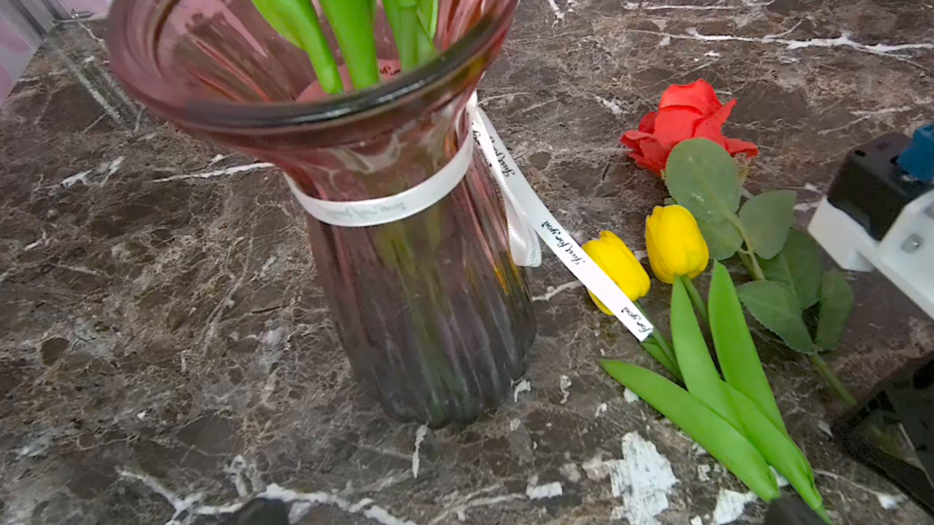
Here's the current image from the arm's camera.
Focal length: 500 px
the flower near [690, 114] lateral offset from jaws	Right by 11 centimeters.
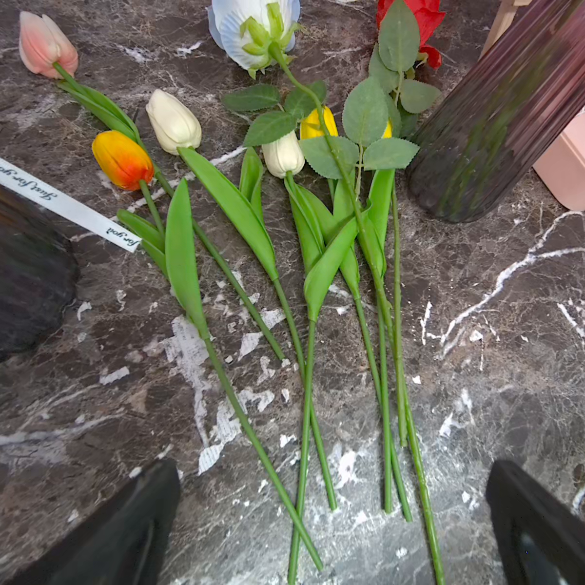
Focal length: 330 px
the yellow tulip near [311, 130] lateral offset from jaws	Left by 2 centimeters.
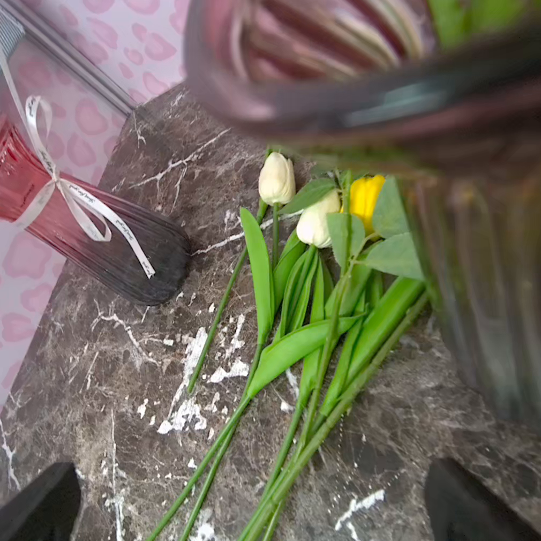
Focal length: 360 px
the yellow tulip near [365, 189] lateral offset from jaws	Right by 8 centimeters.
